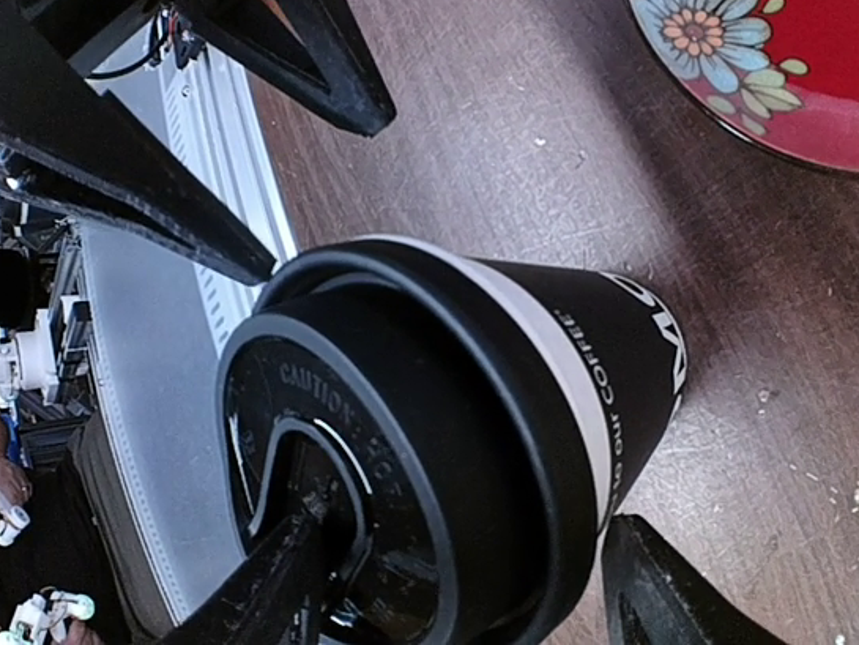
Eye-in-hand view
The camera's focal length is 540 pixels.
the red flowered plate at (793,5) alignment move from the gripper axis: Right 102mm, then up 108mm.
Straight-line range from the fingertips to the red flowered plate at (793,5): 173mm.
